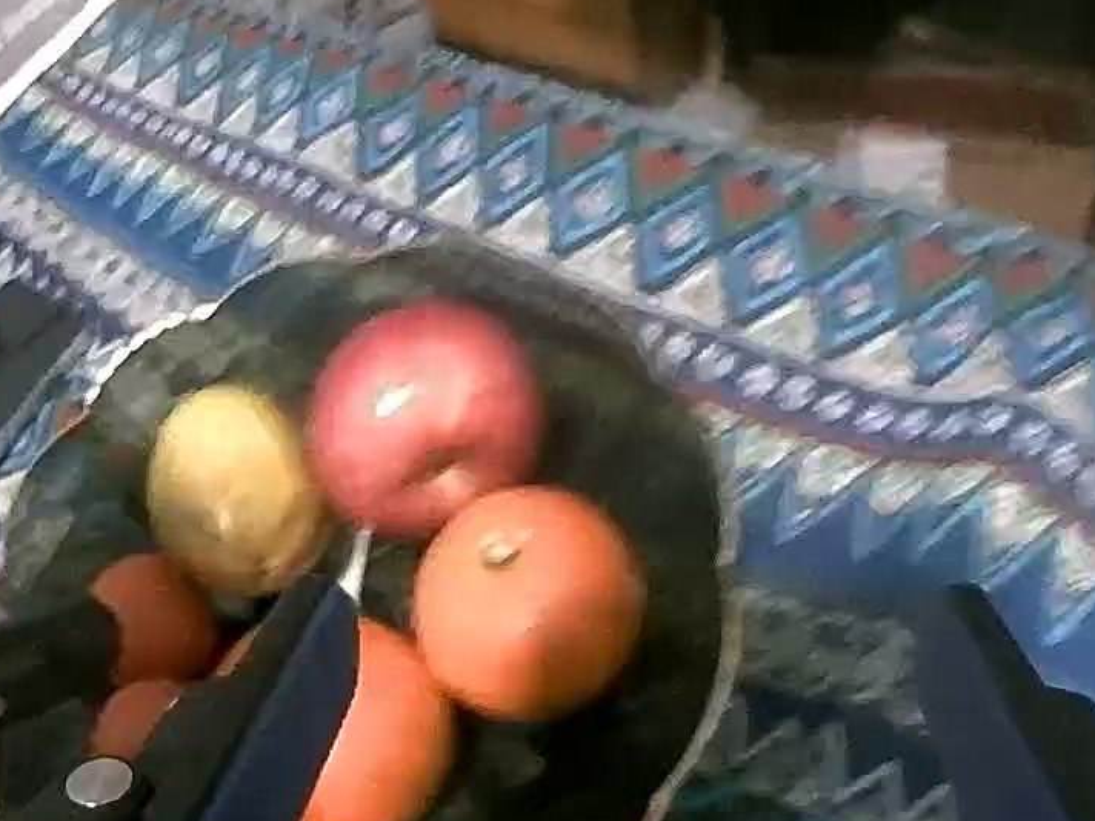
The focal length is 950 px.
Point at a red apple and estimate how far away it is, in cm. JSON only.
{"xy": [428, 405], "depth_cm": 26.0}
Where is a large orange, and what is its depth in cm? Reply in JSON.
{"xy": [531, 592], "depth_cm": 23.3}
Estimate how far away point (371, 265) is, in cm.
31.8
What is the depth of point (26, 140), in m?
0.443
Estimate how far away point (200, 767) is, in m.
0.075
